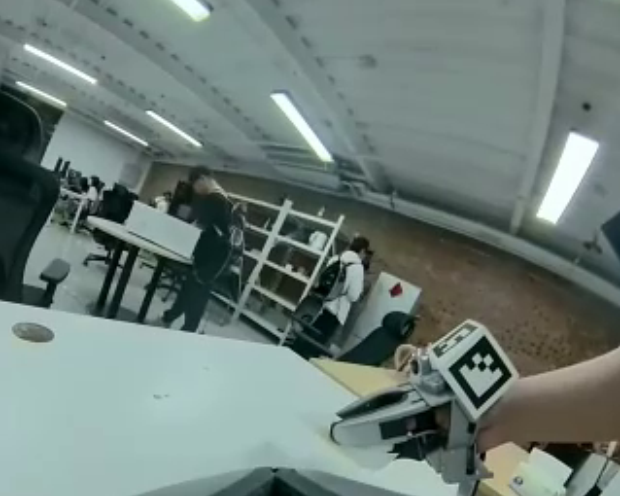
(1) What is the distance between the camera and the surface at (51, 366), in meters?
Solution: About 0.241 meters
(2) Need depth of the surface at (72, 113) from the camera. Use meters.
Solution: About 4.755 meters
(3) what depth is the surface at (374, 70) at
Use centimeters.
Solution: About 262.4 centimeters
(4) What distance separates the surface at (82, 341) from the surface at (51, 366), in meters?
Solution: About 0.092 meters
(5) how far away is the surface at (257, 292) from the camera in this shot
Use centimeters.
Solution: About 448.0 centimeters
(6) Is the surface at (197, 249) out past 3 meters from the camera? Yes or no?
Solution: No
